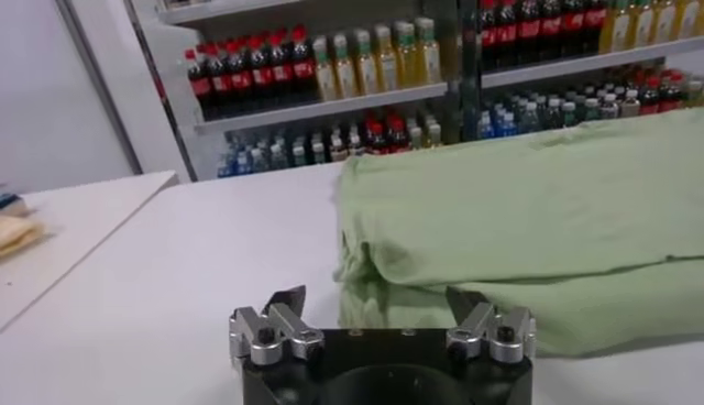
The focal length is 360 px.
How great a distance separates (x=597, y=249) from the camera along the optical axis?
0.886 ft

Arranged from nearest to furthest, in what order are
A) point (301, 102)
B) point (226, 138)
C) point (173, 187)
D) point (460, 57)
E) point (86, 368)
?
1. point (86, 368)
2. point (173, 187)
3. point (460, 57)
4. point (301, 102)
5. point (226, 138)

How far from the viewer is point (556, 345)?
0.212 metres

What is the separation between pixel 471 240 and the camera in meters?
0.305

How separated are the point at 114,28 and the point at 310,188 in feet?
6.222

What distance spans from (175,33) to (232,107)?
309 millimetres

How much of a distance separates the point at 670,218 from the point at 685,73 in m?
1.467

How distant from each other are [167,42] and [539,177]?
4.059ft

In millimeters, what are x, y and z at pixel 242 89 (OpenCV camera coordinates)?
(-385, -396, 1228)

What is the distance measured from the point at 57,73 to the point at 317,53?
1.413m

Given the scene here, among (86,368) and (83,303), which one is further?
(83,303)

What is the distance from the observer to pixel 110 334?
0.888 feet

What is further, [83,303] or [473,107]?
[473,107]

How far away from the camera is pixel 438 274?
27.1 cm

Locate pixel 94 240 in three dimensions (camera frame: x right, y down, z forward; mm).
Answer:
(-304, 40, 416)

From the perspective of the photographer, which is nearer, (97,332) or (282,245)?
(97,332)

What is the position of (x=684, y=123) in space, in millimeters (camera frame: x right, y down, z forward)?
(409, -102, 445)

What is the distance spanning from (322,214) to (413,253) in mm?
124

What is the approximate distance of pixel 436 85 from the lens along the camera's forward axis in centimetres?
122.2

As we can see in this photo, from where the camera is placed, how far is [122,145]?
1918 mm

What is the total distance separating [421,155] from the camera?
1.589 ft

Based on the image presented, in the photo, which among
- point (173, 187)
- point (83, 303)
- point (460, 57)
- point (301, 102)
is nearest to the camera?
point (83, 303)

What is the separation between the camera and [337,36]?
120.8 centimetres
